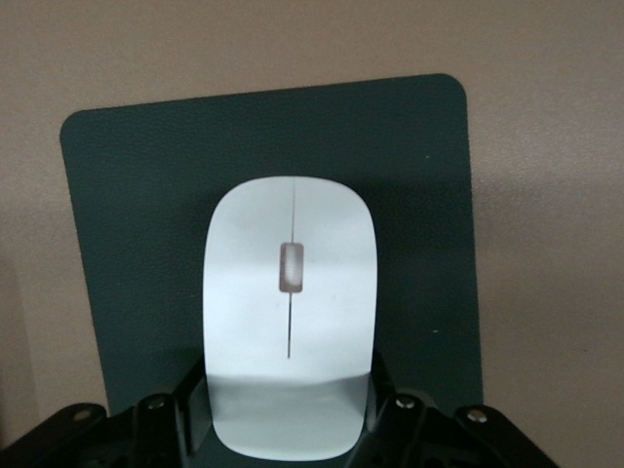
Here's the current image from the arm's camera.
The offset in depth of pixel (197, 260) relative to the mouse @ (290, 292) is 0.9 inches.
From the lens, pixel (394, 150) is about 6.1 inches away.
The distance from the mat @ (127, 195) to the mouse @ (290, 292) is 3.1 inches.
